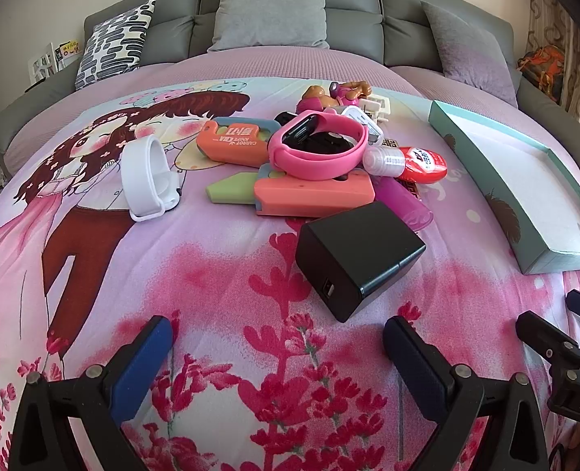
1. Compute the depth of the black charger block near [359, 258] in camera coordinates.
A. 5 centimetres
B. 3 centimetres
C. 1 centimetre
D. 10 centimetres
D.
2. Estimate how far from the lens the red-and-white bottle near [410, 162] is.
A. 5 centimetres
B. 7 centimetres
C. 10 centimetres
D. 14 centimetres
D.
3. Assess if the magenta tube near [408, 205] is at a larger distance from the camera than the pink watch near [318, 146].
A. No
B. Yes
A.
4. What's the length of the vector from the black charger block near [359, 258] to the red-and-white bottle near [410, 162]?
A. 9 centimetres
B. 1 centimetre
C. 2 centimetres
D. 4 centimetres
A.
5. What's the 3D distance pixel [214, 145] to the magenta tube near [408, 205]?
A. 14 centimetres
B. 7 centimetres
A.
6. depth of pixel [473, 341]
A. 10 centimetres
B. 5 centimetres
A.
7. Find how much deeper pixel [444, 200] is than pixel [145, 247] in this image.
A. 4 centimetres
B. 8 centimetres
A.
